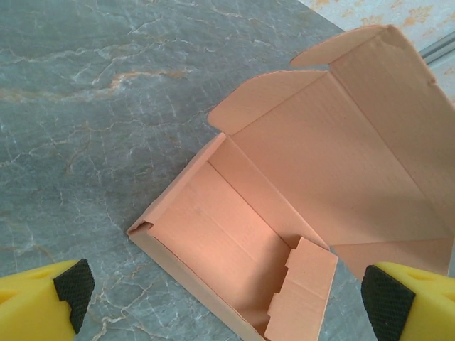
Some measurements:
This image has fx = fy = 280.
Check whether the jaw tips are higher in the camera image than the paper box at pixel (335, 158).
No.
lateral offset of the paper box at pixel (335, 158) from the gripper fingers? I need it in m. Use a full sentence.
Lining my fingers up with the paper box takes a sideways move of 0.073 m right.
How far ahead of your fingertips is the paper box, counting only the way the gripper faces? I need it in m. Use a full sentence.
The approach depth from the fingertips to the paper box is about 0.106 m.
